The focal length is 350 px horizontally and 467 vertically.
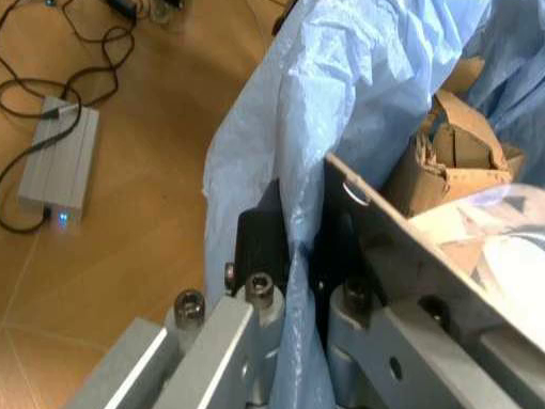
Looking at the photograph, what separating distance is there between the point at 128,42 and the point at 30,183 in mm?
551

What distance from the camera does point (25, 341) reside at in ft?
2.218

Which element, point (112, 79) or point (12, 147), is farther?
point (112, 79)

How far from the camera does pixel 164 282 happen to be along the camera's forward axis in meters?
0.864

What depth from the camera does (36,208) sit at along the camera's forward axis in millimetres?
780

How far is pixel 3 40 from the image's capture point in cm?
93.5

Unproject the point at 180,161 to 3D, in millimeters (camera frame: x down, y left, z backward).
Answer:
(-99, 284, -1050)

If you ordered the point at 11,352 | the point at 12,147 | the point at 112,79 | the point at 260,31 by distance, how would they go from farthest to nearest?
the point at 260,31
the point at 112,79
the point at 12,147
the point at 11,352

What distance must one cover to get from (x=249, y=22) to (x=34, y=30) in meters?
0.857

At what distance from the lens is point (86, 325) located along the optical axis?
74.1cm

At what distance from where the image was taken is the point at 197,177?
1.048 metres

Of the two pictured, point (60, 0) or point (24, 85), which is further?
point (60, 0)

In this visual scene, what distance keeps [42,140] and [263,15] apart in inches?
44.21

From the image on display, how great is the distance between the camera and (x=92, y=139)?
888mm

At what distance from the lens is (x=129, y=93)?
42.02 inches

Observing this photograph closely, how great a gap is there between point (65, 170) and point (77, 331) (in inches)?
11.63

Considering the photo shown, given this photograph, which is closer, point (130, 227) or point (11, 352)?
point (11, 352)

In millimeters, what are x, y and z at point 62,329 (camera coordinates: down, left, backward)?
(200, 447, -716)

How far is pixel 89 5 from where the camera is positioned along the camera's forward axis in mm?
1138

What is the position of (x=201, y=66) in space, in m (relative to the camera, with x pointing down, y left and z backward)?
(-0.387, 0.266, -1.278)

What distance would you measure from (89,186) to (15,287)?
0.249m

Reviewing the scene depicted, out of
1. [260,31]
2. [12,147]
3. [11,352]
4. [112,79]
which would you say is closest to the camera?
[11,352]

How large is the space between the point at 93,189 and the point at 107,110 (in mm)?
218
